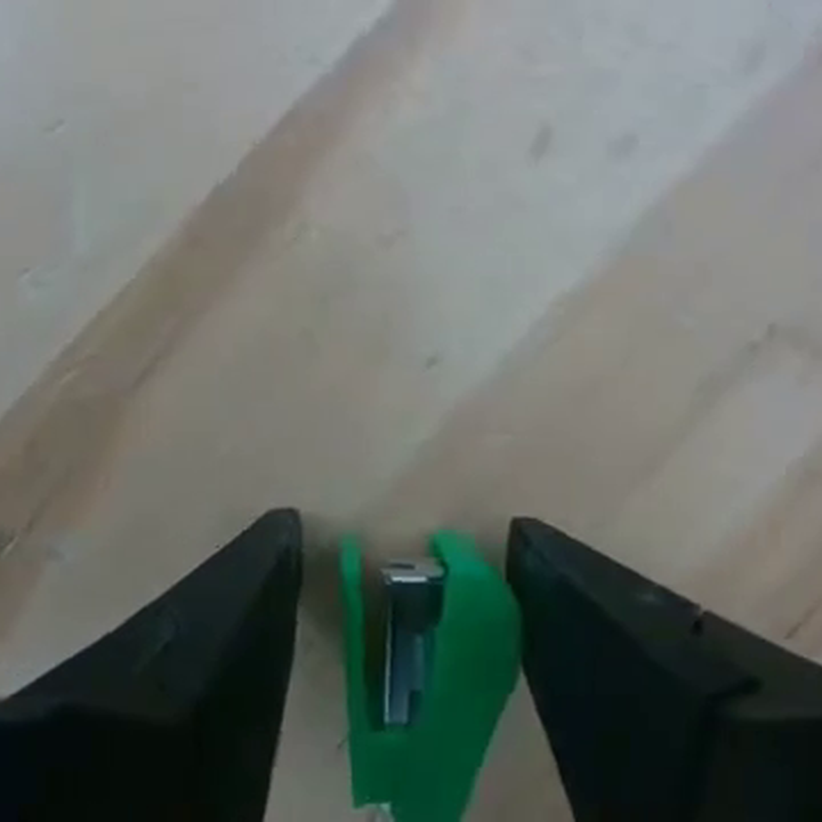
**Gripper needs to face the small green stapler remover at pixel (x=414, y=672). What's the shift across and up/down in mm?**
Move 0mm right and 7mm down.

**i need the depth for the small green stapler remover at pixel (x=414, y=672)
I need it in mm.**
94mm.

